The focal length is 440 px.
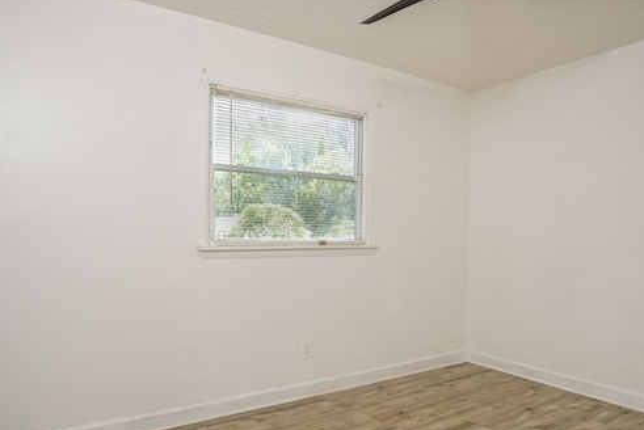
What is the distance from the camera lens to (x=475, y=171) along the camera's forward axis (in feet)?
14.0

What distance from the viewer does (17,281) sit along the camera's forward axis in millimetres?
2486

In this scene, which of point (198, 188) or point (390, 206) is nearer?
point (198, 188)

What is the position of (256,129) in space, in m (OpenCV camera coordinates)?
(-0.46, -0.61, 3.22)

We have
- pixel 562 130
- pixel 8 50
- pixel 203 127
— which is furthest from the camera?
pixel 562 130

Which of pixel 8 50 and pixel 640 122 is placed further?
pixel 640 122

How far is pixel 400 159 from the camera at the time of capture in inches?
151

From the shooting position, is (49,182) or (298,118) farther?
(298,118)

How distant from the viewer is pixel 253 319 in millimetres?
3124

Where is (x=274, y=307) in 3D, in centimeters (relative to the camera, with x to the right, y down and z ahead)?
(-34, 67, 321)

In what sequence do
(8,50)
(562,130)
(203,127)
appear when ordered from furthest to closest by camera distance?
1. (562,130)
2. (203,127)
3. (8,50)

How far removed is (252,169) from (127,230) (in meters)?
0.90

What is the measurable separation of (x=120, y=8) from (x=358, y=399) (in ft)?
9.90

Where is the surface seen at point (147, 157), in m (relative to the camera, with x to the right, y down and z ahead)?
(-1.07, -0.35, 2.83)

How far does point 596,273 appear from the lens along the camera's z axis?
10.6 ft

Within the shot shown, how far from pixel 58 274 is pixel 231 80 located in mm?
1594

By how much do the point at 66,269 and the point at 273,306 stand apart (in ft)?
4.25

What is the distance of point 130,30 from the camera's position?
2.79m

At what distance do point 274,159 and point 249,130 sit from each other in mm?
264

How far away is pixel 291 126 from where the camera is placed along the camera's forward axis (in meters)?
3.36

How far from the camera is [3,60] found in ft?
8.18

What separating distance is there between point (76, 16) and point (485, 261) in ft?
12.0

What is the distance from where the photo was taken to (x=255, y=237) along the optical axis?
10.5 ft
